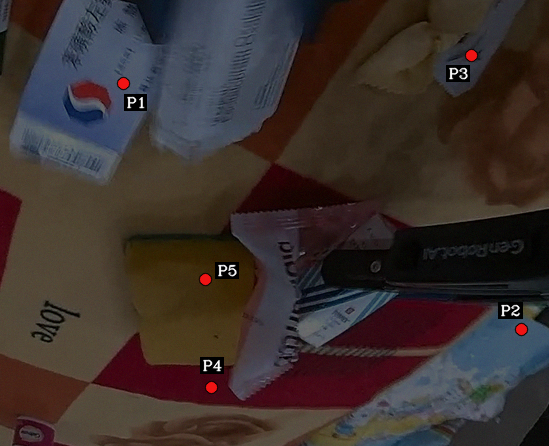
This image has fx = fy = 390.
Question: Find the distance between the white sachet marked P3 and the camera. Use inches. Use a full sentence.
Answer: From where the picture was taken, the white sachet marked P3 is about 5.8 inches away.

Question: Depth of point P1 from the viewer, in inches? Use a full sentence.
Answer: Along the camera's viewing axis, point P1 is 4.9 inches out.

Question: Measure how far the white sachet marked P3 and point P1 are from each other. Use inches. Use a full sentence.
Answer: Measured point to point, the white sachet marked P3 and point P1 are 5.8 inches apart.

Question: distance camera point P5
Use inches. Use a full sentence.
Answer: Relative to the camera, point P5 sits at a depth of 7.5 inches.

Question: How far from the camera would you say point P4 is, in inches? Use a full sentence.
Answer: The camera depth at point P4 is 13.0 inches.

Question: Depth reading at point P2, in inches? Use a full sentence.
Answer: In camera coordinates, point P2 has a depth of 25.3 inches.

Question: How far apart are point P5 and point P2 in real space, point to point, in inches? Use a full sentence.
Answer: The estimated distance from point P2 to point P5 is 28.1 inches.

